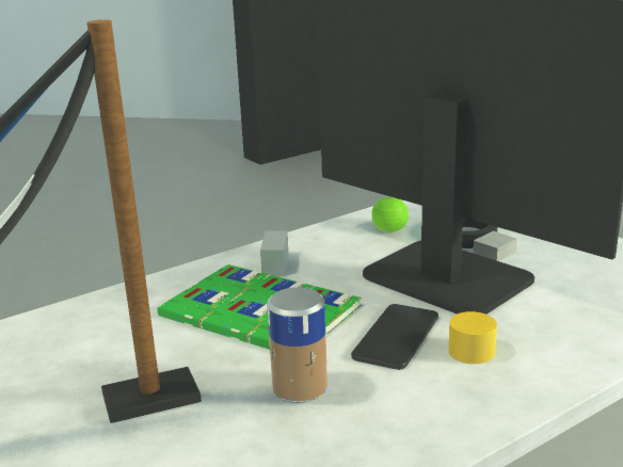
Looking at point (226, 407) and the block at (274, 253), what sits nearer the lens is point (226, 407).
Looking at the can at (298, 344) and the phone at (395, 336), what sits nearer the lens is the can.
Looking at point (129, 219) and point (447, 178), what sits nearer the lens is point (129, 219).
Looking at point (249, 264) and point (322, 432), what sits nearer the lens is point (322, 432).
